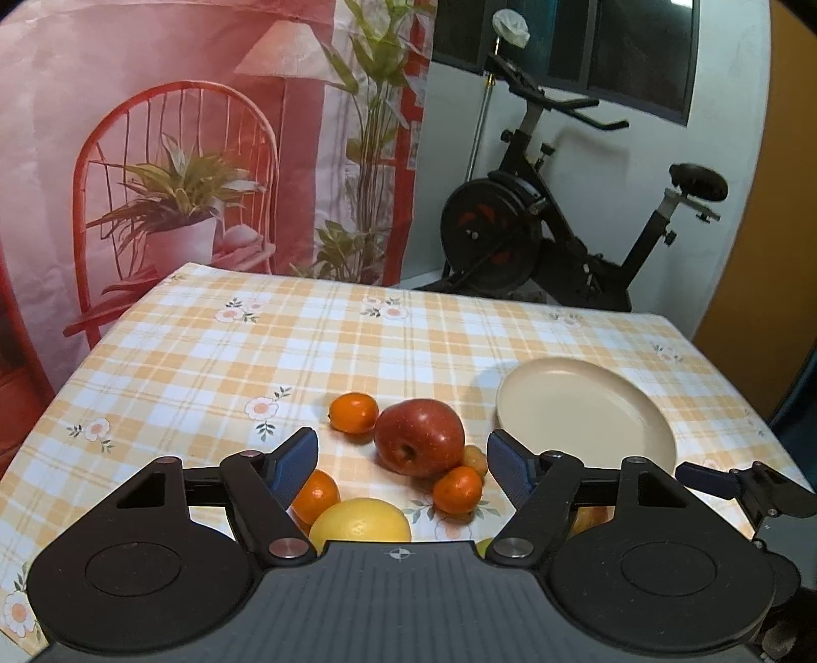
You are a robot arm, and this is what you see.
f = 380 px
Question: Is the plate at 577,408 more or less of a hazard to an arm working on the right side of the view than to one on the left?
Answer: more

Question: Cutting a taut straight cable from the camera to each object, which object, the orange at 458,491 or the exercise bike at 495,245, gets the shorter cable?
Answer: the orange

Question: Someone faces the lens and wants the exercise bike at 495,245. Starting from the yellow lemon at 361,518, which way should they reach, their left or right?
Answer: left

